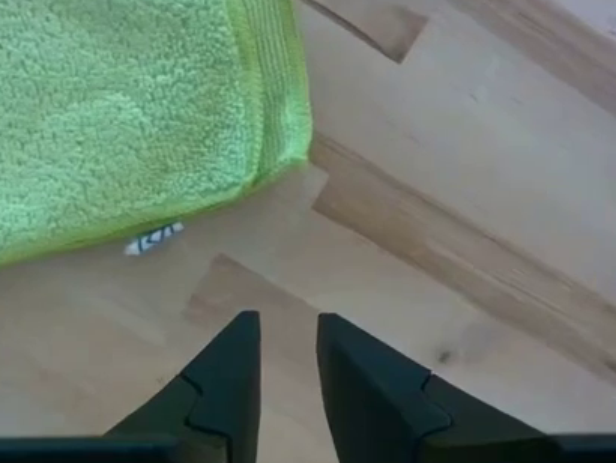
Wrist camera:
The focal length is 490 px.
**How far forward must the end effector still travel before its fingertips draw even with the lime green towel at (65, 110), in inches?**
2.8 in

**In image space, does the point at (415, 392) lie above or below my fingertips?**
below

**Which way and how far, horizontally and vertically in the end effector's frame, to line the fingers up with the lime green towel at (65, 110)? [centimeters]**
left 7.4 cm; up 4.2 cm

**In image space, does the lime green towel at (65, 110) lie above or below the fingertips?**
above

